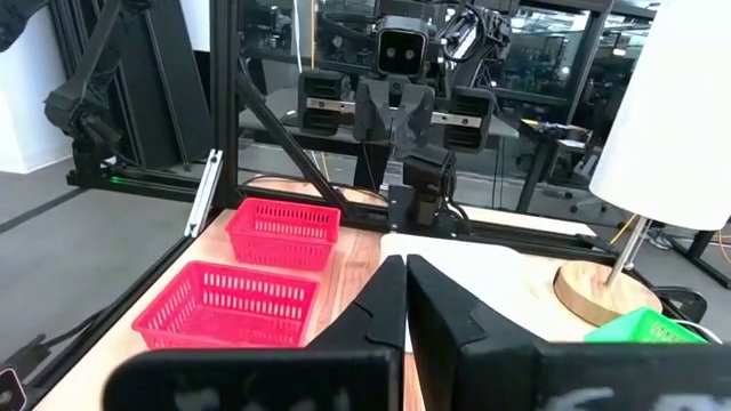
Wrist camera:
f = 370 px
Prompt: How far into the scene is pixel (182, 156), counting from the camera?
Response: The depth is 295.4 cm.

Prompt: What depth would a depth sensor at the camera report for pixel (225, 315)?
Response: About 43.5 cm.

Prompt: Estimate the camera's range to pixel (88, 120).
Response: 63.0 cm, roughly.

